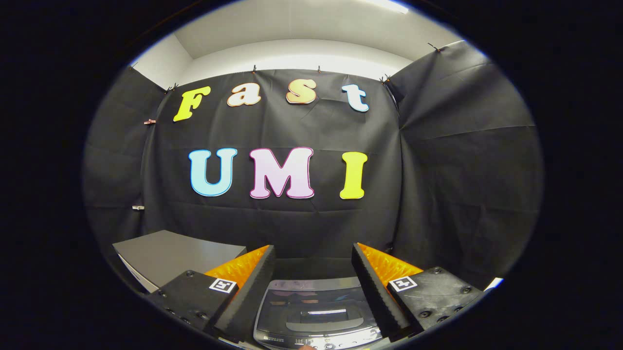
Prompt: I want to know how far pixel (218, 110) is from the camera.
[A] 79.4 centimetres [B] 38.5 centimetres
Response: [A]

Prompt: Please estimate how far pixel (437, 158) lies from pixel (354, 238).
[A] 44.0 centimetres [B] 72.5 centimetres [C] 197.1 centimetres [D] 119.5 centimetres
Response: [B]

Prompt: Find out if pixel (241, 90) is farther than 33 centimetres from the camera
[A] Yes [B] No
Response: [A]

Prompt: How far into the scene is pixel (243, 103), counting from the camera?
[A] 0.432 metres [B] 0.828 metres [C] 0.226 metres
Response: [B]

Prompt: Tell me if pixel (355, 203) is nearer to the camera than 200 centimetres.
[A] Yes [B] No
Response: [A]

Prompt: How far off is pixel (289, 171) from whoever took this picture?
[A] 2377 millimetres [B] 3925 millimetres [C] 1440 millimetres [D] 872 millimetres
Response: [D]

